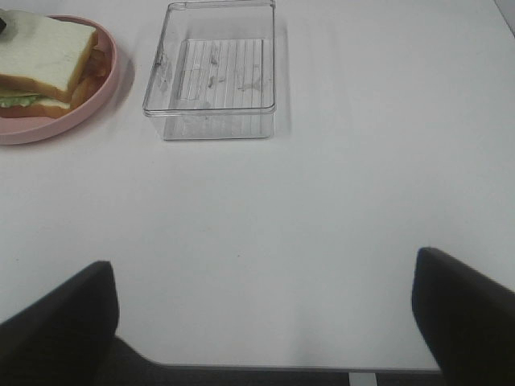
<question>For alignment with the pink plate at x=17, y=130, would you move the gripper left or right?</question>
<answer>Left</answer>
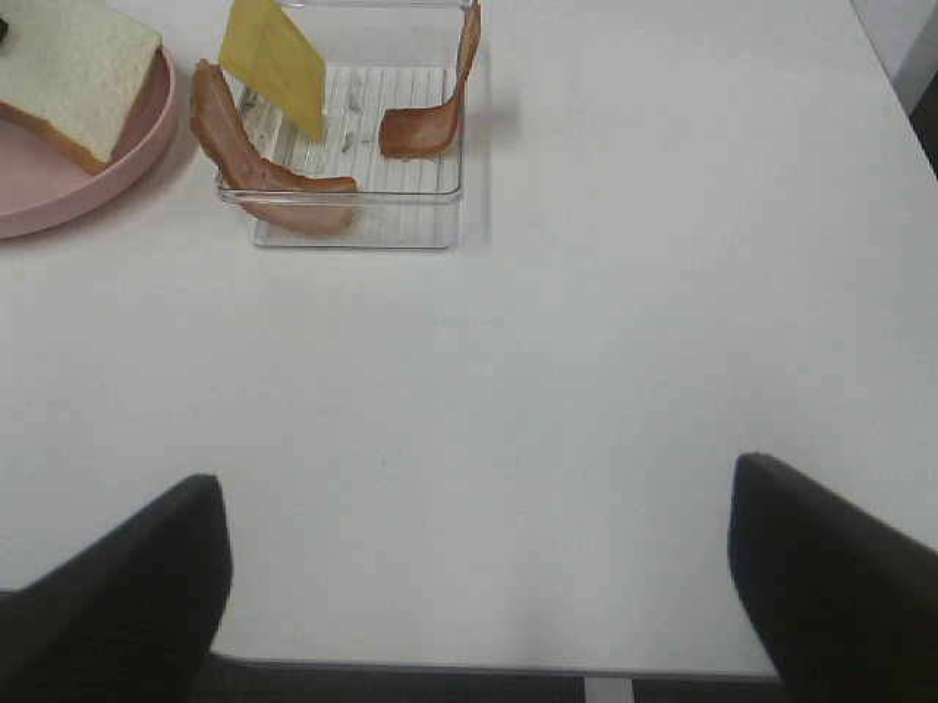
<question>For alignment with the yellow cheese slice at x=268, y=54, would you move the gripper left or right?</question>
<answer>Left</answer>
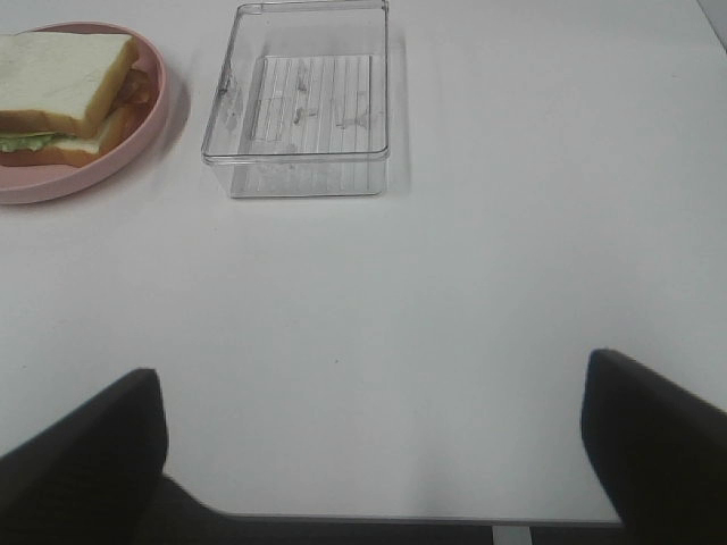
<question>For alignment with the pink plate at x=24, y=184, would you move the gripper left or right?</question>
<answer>Left</answer>
